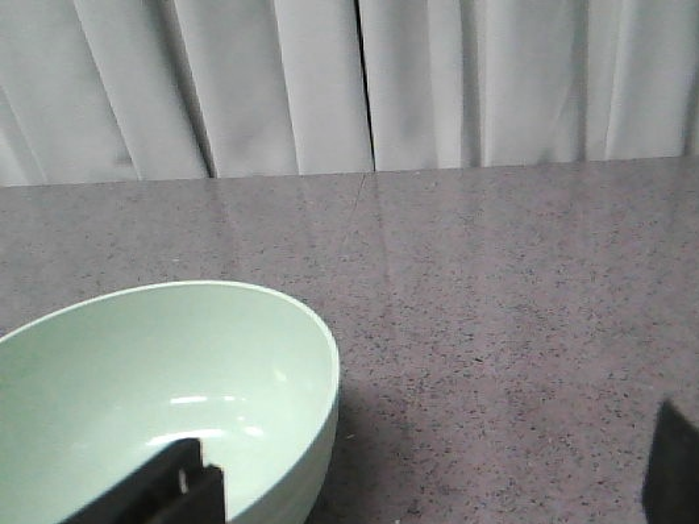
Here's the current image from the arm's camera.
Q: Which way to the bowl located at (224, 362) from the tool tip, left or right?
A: My answer: left.
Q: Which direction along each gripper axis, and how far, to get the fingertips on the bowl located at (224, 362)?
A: You'd move 4.8 inches left, 4.0 inches down and 10.0 inches forward.
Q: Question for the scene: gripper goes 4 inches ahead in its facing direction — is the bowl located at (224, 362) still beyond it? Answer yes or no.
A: Yes.
